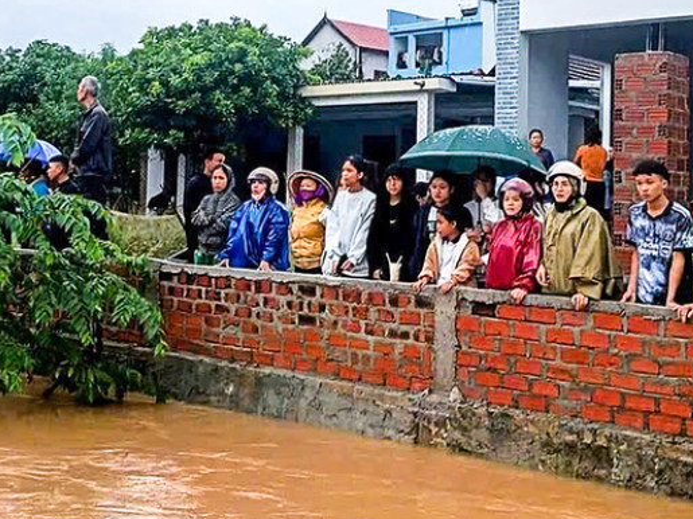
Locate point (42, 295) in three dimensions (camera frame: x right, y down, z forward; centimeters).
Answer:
(-220, 26, 834)

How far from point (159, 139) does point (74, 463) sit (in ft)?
40.0

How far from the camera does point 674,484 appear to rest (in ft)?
19.6

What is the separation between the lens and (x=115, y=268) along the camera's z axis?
30.9 ft

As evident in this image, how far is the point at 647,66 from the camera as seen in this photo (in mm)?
9973

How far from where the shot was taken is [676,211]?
21.0 feet

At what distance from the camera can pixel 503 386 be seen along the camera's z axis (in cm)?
684

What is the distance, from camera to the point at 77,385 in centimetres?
856

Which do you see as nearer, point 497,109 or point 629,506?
point 629,506

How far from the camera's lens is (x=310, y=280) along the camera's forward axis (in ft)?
26.0

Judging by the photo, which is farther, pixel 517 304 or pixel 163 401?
pixel 163 401

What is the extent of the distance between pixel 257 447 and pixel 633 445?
8.01 ft

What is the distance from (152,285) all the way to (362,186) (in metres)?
1.97

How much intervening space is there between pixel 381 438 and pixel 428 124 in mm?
10563

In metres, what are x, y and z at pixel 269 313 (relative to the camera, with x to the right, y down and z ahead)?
(-0.55, 0.39, 8.23)

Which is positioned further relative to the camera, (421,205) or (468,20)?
(468,20)

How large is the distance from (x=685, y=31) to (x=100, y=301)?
833cm

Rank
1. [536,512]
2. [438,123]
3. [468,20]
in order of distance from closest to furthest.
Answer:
[536,512] → [438,123] → [468,20]

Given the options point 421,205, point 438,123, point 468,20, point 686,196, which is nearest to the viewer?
point 421,205

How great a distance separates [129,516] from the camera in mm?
5730

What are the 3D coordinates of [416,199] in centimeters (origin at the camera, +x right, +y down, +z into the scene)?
(51, -43, 827)

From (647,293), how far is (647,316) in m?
0.31

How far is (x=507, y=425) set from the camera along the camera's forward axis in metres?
6.77
